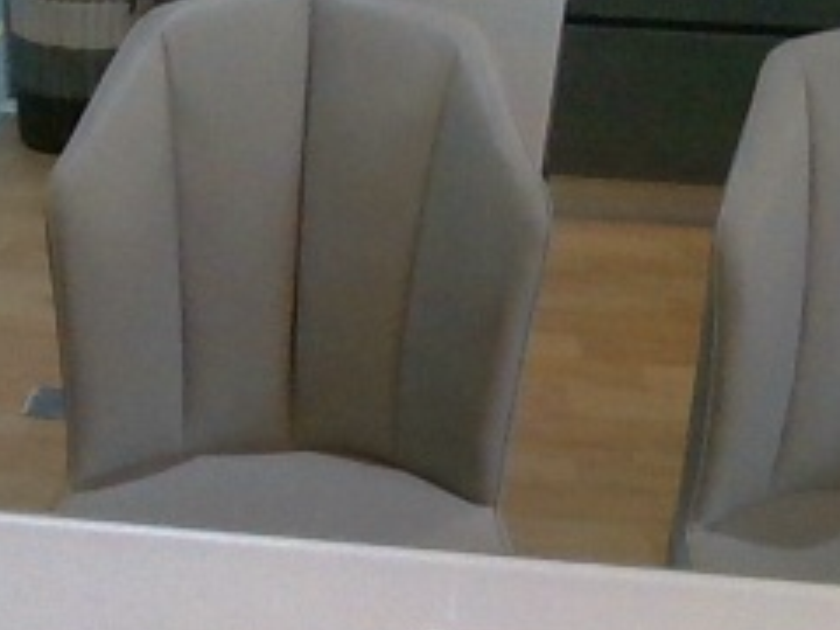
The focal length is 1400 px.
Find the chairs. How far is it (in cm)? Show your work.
Pixel: (299, 267)
Edge pixels: (47, 236), (542, 280)
Size in pixels = √((542 − 47)² + (280 − 236)²) = 497 px
Physical size ≈ 46.4 cm
Distance = focal length × physical size ÷ size in pixels = 1400 × 46.4 ÷ 497 = 130.7 cm
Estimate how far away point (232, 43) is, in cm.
133.7
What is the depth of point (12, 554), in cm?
78.6
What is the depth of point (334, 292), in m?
1.418
